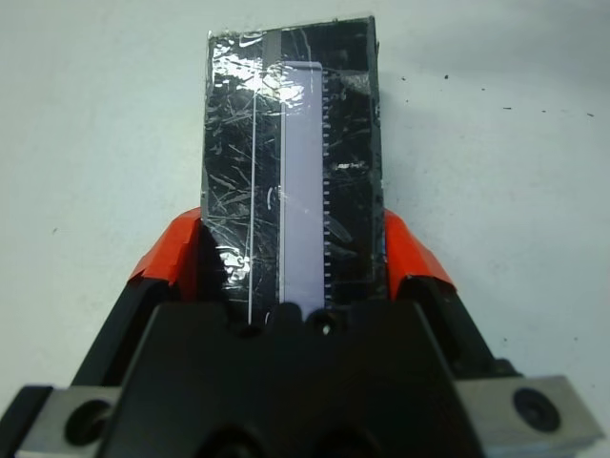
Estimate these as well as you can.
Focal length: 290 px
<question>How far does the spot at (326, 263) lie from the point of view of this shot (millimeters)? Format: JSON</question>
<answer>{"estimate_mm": 97}</answer>
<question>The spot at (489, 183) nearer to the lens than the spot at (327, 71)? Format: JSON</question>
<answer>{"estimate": false}</answer>
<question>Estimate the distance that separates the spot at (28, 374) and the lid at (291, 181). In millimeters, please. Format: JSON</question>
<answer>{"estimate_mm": 151}</answer>
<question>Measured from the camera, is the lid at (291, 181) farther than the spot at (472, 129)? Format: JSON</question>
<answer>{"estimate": false}</answer>
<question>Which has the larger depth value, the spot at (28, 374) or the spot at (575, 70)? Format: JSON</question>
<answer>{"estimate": "spot at (575, 70)"}</answer>
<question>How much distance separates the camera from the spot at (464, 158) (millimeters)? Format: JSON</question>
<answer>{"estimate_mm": 145}</answer>
